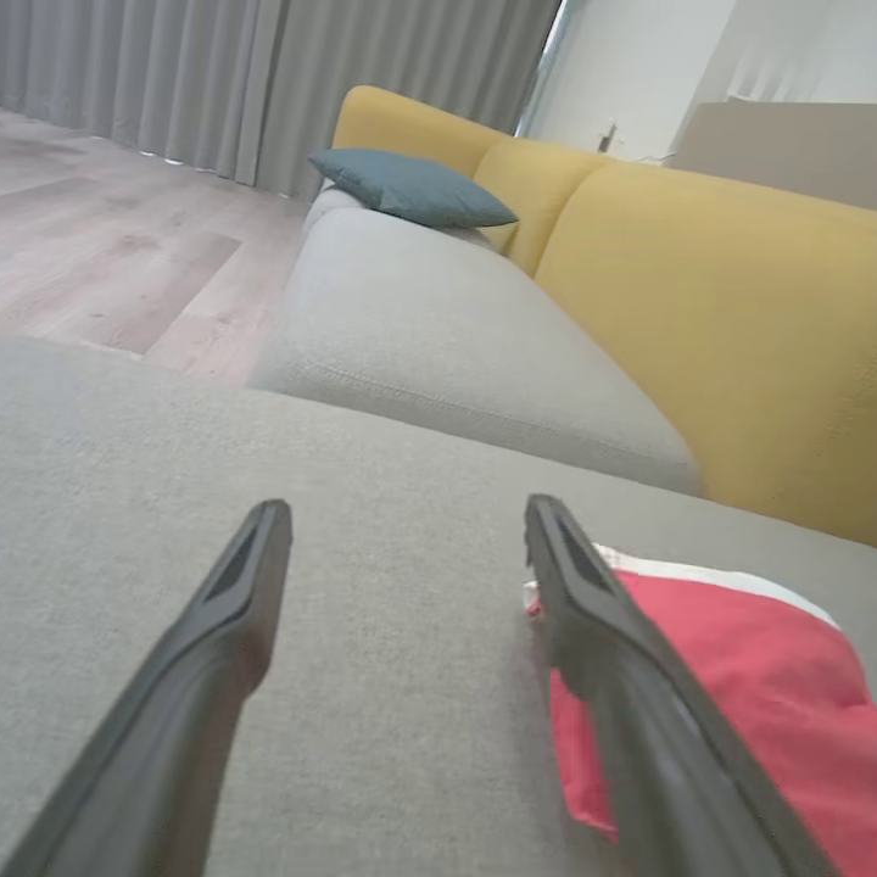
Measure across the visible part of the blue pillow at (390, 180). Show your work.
Actual size ≈ 66.3 cm
Endpoints: (310, 156), (517, 220)
Size in the image = √((517 - 310)² + (220 - 156)²) = 217 px
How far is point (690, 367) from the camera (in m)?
0.89
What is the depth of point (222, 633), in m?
0.08
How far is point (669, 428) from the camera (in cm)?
81.1
